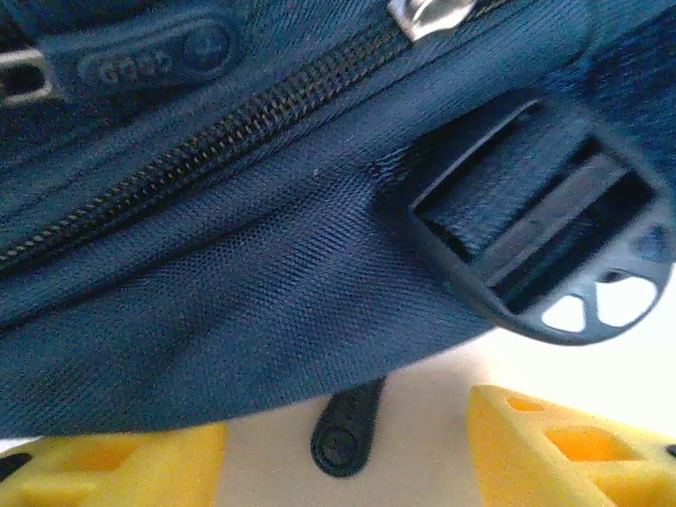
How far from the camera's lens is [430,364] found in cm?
9.7

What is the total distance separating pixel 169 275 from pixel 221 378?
1.9 centimetres

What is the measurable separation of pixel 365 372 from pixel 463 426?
0.04 m

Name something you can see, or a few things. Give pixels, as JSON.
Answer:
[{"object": "black plastic buckle", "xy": [549, 243]}, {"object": "dark zipper", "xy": [211, 148]}]

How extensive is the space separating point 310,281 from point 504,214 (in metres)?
0.03

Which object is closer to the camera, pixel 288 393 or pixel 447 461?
pixel 288 393

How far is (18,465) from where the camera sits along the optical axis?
6.1 centimetres

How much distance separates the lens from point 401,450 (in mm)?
96

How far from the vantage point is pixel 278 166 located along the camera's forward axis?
6.5 cm

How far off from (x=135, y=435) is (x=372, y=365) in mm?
42

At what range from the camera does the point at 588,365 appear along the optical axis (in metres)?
0.10

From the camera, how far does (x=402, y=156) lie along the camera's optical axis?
0.07 metres

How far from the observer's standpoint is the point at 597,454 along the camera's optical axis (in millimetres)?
70

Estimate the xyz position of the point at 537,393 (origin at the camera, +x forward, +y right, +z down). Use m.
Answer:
(0.097, 0.047, 0.034)

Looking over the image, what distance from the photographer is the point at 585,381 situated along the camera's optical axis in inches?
3.82

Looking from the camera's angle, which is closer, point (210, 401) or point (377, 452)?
point (210, 401)

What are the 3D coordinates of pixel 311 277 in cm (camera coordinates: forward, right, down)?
(7.0, -0.5, 0.4)
